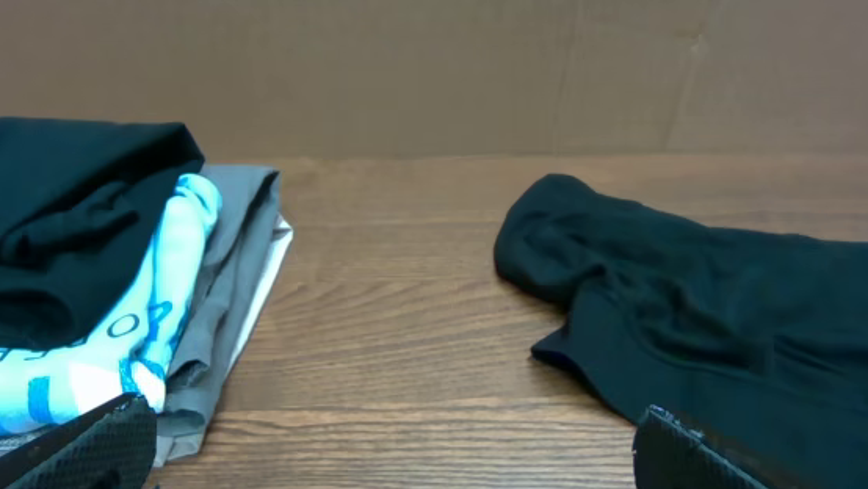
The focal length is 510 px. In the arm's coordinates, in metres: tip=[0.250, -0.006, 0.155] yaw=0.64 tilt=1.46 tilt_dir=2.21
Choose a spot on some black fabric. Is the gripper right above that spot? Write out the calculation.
Black fabric: pixel (33, 195)
Spot straight below the gripper: below the picture
Error right in the picture: about -0.194 m
Error up in the picture: about 0.180 m
Picture right, in the arm's axes = (cos(yaw), sin(yaw)) = (cos(0.64), sin(0.64)) = (0.802, 0.597)
Picture up, in the arm's axes = (-sin(yaw), cos(yaw)) = (-0.597, 0.802)
Move = error right * picture right + error up * picture up = -0.194 * (0.802, 0.597) + 0.180 * (-0.597, 0.802) = (-0.263, 0.029) m
Target = tip + move = (0.250, -0.006) + (-0.263, 0.029) = (-0.013, 0.023) m
Length of the move = sqrt((-0.263)^2 + 0.029^2) = 0.265 m
Lined up (within 0.02 m)? 0.265 >= 0.02, so no
